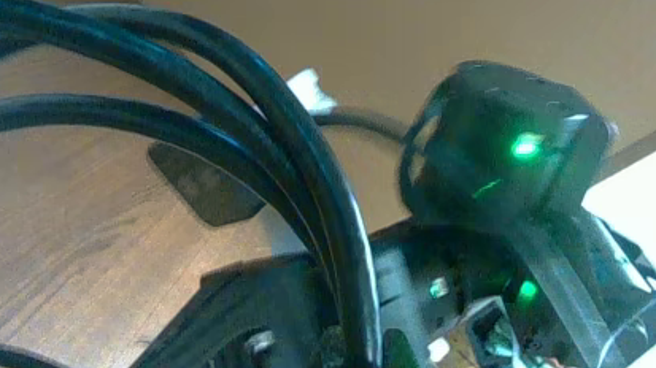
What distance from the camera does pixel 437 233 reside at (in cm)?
20.3

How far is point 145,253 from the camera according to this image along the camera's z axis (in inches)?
21.53

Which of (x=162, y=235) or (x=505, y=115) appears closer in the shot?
(x=505, y=115)

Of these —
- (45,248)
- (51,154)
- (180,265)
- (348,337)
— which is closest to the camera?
(348,337)

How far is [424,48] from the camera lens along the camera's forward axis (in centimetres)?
79.9

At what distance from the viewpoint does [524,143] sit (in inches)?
7.23

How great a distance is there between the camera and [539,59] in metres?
0.769

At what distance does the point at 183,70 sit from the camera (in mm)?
89

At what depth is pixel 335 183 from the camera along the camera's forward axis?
3.39 inches

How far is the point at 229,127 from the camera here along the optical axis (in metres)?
0.093

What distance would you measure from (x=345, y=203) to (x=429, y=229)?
0.124 m

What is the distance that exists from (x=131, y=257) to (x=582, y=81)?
676 mm

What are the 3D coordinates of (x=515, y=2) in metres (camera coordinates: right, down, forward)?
(0.282, -0.274, 0.749)

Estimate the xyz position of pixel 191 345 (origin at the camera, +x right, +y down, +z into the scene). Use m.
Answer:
(-0.041, 0.049, 0.161)

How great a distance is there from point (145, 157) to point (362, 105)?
1.194 feet

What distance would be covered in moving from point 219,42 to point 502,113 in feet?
0.415

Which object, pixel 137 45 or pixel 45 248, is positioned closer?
pixel 137 45

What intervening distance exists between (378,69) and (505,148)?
2.174 ft

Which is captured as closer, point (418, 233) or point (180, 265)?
point (418, 233)

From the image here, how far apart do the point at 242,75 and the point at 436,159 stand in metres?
0.121

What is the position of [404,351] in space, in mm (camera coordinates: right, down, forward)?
(12, 27, 82)

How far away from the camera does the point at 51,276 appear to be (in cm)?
44.7

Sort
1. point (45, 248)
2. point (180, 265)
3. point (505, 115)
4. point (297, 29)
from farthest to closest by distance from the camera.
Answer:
point (297, 29) → point (180, 265) → point (45, 248) → point (505, 115)
